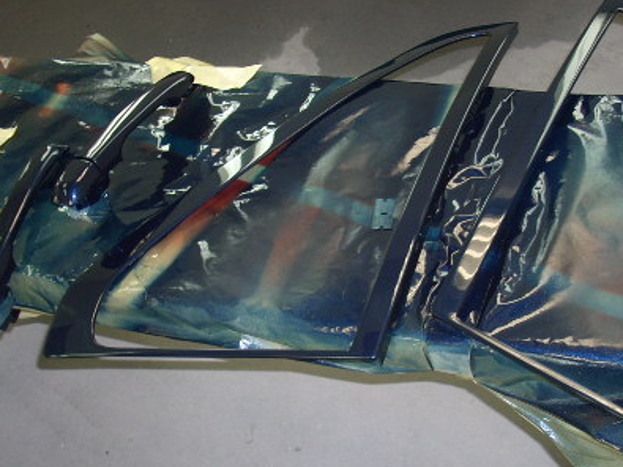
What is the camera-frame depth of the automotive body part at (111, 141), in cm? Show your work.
Edge pixels: (178, 71), (62, 206)
Real size across the view ≈ 20.0 cm
Apparent size = √((178 - 62)² + (206 - 71)²) = 178 px
Focal length ≈ 1080 px
Depth = focal length · real size / apparent size = 1080 · 20.0 / 178 = 121.3 cm
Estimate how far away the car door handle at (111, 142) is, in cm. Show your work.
Edge pixels: (176, 71), (61, 206)
Real size across the view ≈ 20.0 cm
Apparent size = √((176 - 61)² + (206 - 71)²) = 177 px
Depth = focal length · real size / apparent size = 1080 · 20.0 / 177 = 122.0 cm
